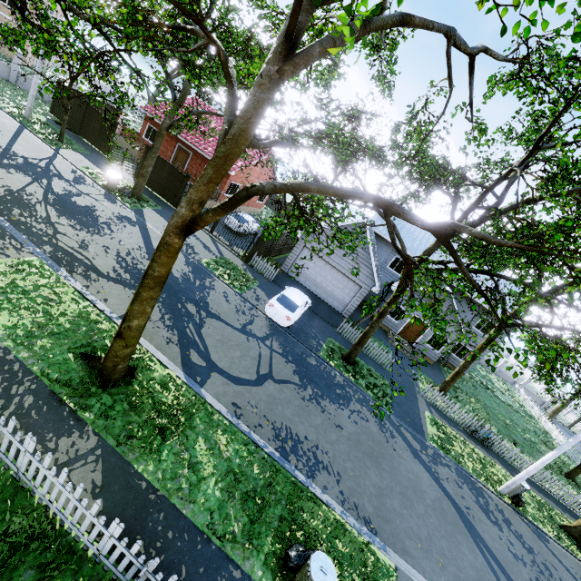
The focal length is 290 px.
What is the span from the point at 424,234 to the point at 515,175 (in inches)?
635

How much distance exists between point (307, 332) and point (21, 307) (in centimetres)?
1217

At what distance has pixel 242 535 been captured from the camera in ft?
21.0

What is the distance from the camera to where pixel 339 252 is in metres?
19.8

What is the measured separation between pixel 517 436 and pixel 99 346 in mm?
27948

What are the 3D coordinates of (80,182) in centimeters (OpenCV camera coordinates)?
(-1178, -608, 1628)

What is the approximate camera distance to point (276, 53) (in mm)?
4930

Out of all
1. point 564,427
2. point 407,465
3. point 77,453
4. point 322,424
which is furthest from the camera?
point 564,427

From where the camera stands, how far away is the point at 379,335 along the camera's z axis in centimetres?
2311

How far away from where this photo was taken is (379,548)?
816cm

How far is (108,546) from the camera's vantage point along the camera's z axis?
468 cm

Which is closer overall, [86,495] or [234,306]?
[86,495]

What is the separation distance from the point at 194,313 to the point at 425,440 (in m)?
12.7

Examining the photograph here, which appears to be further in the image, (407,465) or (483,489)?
(483,489)

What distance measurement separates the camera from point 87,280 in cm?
1030

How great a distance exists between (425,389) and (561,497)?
33.3ft

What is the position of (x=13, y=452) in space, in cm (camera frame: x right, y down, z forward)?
(-477, 279, 500)

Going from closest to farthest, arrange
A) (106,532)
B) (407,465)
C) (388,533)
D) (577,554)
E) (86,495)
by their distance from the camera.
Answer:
1. (106,532)
2. (86,495)
3. (388,533)
4. (407,465)
5. (577,554)

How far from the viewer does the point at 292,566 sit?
6227mm

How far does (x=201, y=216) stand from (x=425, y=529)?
1192 centimetres

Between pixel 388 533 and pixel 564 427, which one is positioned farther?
pixel 564 427

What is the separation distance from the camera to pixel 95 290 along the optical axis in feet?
33.3

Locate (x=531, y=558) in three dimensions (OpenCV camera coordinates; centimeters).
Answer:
(951, 1058, 1146)
